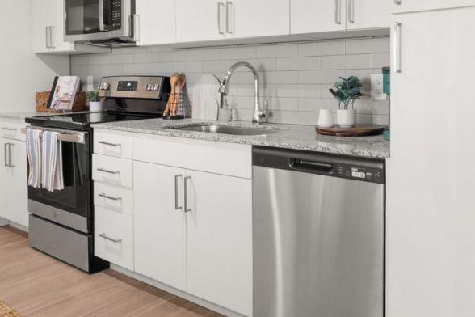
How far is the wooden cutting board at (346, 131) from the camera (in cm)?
223.0
